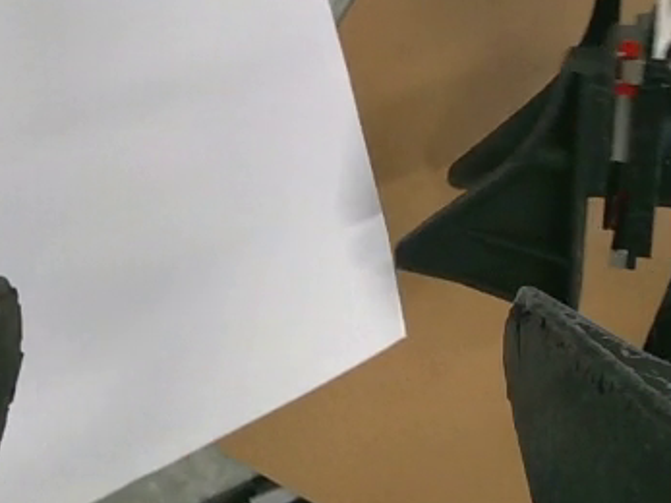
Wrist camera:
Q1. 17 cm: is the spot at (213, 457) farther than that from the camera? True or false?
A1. True

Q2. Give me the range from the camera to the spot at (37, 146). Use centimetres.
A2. 34.1 cm

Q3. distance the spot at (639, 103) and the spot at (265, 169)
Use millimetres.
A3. 174 mm

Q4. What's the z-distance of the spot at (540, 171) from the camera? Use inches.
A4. 12.3 in

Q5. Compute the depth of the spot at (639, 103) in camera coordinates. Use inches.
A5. 12.1 in

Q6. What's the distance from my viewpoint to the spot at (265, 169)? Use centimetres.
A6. 40.2 cm

